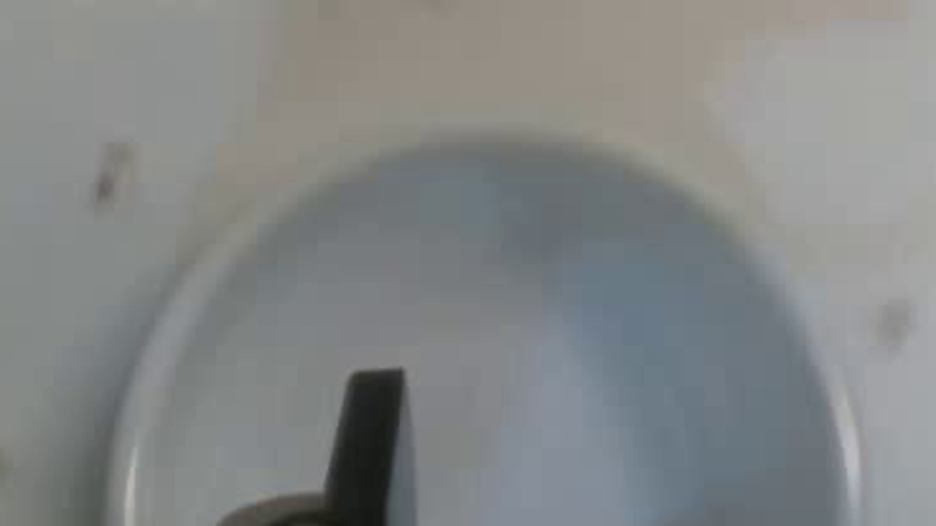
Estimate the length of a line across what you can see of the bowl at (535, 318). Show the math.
True size: about 16.3 cm
Edges: (162, 319), (853, 444)
Size in pixels = sqrt((853 - 162)^2 + (444 - 319)^2) = 702 px
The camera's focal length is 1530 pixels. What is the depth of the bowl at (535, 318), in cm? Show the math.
Distance from the camera = focal length * true size / size in pixels = 1530 * 16.3 / 702 = 35.5 cm
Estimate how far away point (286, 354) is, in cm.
36.6
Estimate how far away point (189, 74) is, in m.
0.388
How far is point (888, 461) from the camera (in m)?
0.362
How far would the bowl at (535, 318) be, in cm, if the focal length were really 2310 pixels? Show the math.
Distance from the camera = focal length * true size / size in pixels = 2310 * 16.3 / 702 = 53.6 cm
